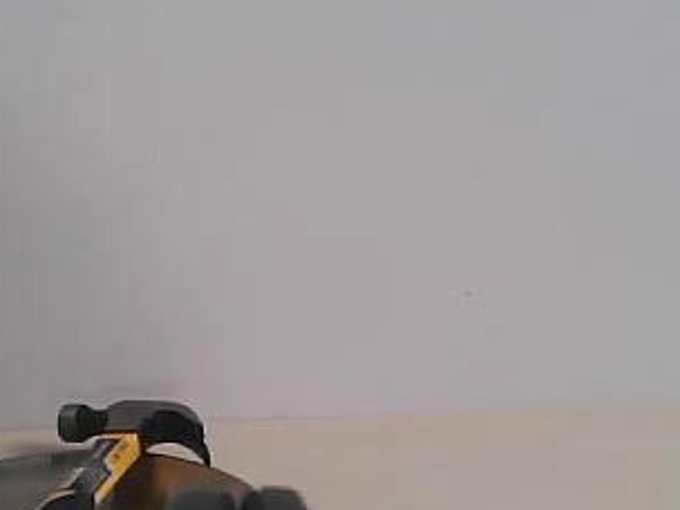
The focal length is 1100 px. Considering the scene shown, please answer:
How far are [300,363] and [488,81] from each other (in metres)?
0.210

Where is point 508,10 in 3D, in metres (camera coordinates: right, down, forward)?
(0.093, -0.136, 0.628)

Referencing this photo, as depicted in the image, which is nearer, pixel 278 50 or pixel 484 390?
pixel 278 50

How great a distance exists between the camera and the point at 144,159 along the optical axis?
2.142 ft

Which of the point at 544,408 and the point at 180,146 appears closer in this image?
the point at 180,146

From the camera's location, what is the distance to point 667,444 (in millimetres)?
678

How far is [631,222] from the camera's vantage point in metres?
0.676

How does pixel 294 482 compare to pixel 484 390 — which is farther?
pixel 484 390

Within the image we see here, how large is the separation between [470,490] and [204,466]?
0.500 ft

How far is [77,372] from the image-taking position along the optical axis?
70.4cm

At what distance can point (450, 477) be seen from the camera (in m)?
0.646

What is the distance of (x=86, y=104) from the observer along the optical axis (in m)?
0.640

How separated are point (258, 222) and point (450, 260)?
12.0cm

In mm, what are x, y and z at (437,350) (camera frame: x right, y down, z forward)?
(61, 60, 704)

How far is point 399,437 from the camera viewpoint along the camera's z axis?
2.289 ft

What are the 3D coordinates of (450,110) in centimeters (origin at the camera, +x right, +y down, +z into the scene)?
(6.3, -8.3, 64.8)

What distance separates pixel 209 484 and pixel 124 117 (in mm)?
219

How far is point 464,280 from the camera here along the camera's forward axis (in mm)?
687

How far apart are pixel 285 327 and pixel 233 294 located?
0.039m

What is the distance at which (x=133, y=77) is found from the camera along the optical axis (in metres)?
0.634

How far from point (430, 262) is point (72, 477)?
0.250 metres
